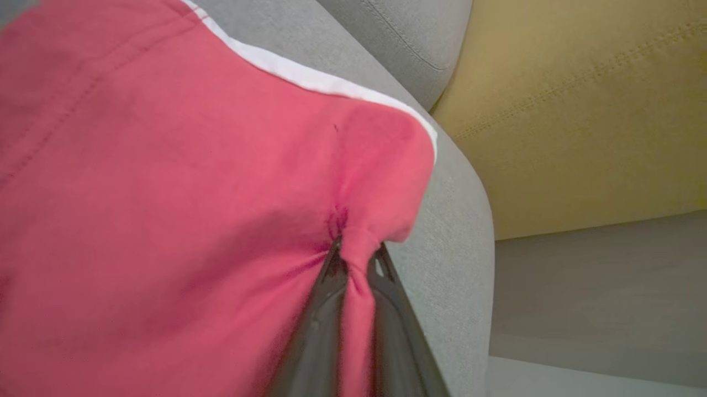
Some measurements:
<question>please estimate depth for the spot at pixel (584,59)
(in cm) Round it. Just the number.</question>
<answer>28</answer>
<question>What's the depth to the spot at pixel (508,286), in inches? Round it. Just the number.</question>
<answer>21</answer>
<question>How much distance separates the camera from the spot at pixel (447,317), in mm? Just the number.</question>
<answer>248</answer>
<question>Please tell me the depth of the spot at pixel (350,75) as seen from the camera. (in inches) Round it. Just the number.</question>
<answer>9</answer>
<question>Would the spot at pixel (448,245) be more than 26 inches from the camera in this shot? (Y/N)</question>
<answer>N</answer>
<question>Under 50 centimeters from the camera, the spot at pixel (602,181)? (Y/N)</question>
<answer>Y</answer>
